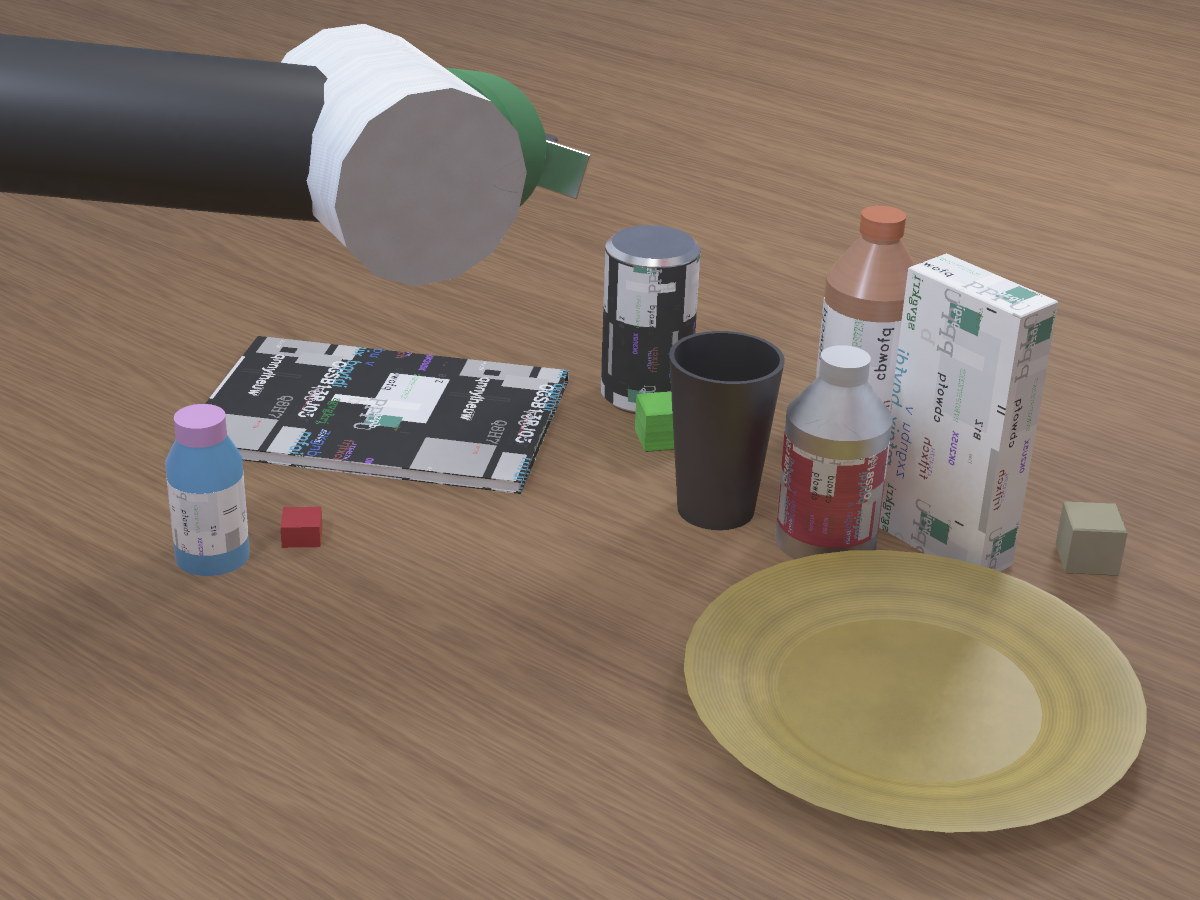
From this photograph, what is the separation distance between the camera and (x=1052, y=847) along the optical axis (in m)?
0.918

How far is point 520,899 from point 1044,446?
574 mm

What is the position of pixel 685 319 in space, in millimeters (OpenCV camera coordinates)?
(60, -91, 1264)

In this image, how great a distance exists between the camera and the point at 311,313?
55.97 inches

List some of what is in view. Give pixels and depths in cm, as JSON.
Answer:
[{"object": "cup", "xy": [722, 423], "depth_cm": 111.8}, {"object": "bottle", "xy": [833, 460], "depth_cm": 109.3}]

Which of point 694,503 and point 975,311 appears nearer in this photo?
point 975,311

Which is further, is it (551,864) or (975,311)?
(975,311)

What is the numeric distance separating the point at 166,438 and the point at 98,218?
1.312ft

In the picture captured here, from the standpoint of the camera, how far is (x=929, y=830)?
90.0 centimetres

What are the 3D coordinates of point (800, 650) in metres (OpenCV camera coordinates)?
(0.116, 0.116, 1.050)

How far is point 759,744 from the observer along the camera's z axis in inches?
37.82

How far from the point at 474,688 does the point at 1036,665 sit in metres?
0.322

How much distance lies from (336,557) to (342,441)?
12.8cm

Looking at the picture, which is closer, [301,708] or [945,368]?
[301,708]

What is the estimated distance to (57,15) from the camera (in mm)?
2066

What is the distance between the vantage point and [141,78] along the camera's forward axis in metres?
0.696

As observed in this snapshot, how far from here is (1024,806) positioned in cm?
92.2

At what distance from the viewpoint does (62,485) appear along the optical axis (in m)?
1.190
